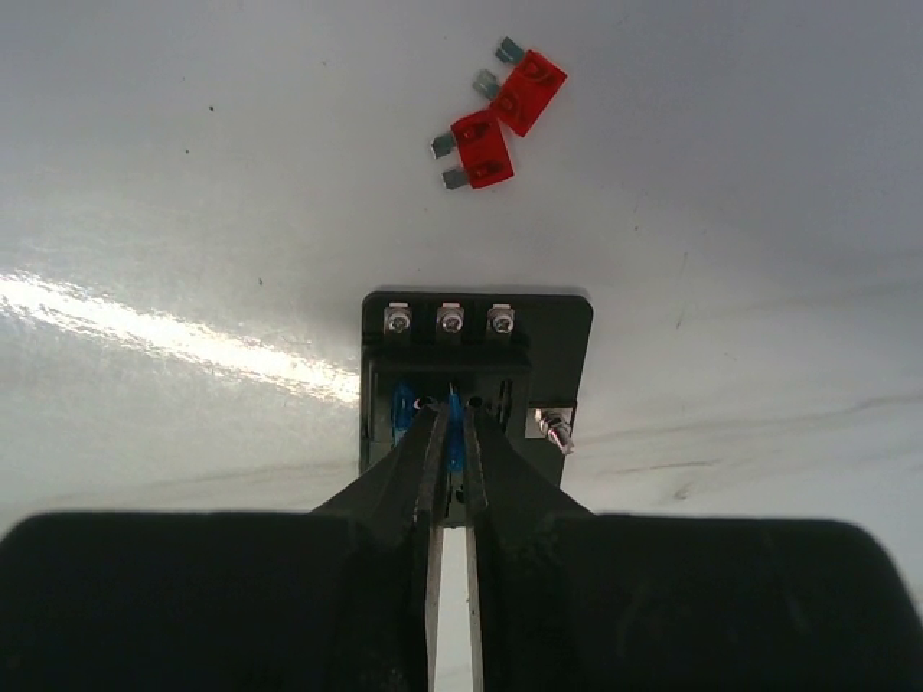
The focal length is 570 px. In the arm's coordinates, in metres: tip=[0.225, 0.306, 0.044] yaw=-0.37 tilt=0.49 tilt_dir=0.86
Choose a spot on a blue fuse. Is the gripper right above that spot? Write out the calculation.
Blue fuse: at (401, 400)
Where the gripper would land: (436, 392)
Offset right in the picture ≈ -0.010 m
Offset up in the picture ≈ -0.001 m
Picture right, in the arm's axes = (cos(yaw), sin(yaw)) = (cos(-0.37), sin(-0.37)) = (0.932, -0.362)
Picture up, in the arm's axes = (-sin(yaw), cos(yaw)) = (0.362, 0.932)
Move = offset right · picture right + offset up · picture up = -0.010 · (0.932, -0.362) + (-0.001) · (0.362, 0.932) = (-0.010, 0.003) m
Goal = tip + move = (0.225, 0.306) + (-0.010, 0.003) = (0.215, 0.309) m
Distance to move = √((-0.010)² + 0.003²) = 0.010 m
Lined up (within 0.02 m)? 0.010 < 0.02, so yes
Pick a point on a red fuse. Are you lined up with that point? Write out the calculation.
Red fuse: at (476, 136)
Where the gripper would land: (436, 392)
Offset right in the picture ≈ 0.014 m
Offset up in the picture ≈ 0.068 m
Picture right, in the arm's axes = (cos(yaw), sin(yaw)) = (cos(-0.37), sin(-0.37)) = (0.932, -0.362)
Picture up, in the arm's axes = (-sin(yaw), cos(yaw)) = (0.362, 0.932)
Move = offset right · picture right + offset up · picture up = 0.014 · (0.932, -0.362) + 0.068 · (0.362, 0.932) = (0.038, 0.058) m
Goal = tip + move = (0.225, 0.306) + (0.038, 0.058) = (0.263, 0.364) m
Distance to move = √(0.038² + 0.058²) = 0.069 m
Lined up (within 0.02 m)? 0.069 ≥ 0.02, so no
